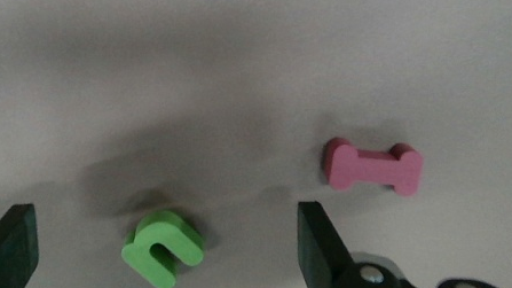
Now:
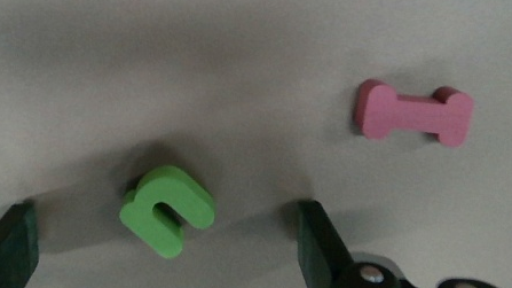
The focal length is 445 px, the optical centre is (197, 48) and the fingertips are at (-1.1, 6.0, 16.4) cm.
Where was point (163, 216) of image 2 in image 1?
[159, 256]
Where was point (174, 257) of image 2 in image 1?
out of view
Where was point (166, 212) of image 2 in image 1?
[162, 253]
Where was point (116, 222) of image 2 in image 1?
[117, 257]
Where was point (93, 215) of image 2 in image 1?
[95, 245]
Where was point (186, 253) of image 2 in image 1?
[178, 286]
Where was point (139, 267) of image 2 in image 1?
out of view
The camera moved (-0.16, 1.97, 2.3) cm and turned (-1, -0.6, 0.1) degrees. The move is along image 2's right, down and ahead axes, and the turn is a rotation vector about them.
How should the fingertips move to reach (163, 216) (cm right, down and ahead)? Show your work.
Match in image 1: (159, 256)
Lens distortion: small
Without the rotation = (159, 256) rotated by (1, 0.6, -0.1) degrees = (164, 247)
Disparity in y = 247 - 216 = 31 px
Pixels from centre = 247 - 48 = 199 px
Depth = (focal length * move down - pixels from centre * move ahead) / disparity = (445 * 1.97 - 199 * 2.3) / 31 = (876.65 - 457.7) / 31 = 418.95 / 31 = 13.5 cm
Right of the camera = (x - centre x) * depth / focal length = (163 - 197) * 13.5 / 445 = -1.0 cm
Down from the camera = (y - centre y) * depth / focal length = (216 - 48) * 13.5 / 445 = 5.1 cm
Offset = (right, down, depth) - fingertips = (-1.0, 5.1, 13.5) - (-1.1, 6.0, 16.4) = (0.1, -0.9, -2.9) cm
Between the fingers? maybe
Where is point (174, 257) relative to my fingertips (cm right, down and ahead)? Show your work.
Match in image 1: out of view, so can't triangulate
Depth by eye ~ 14.7 cm
Right of the camera = (x - centre x) * depth / focal length = (174 - 197) * 14.7 / 445 = -0.8 cm
Down from the camera = (y - centre y) * depth / focal length = (257 - 48) * 14.7 / 445 = 6.9 cm
Offset = (right, down, depth) - fingertips = (-0.8, 6.9, 14.7) - (-1.1, 6.0, 16.4) = (0.3, 0.9, -1.7) cm
Between the fingers? yes
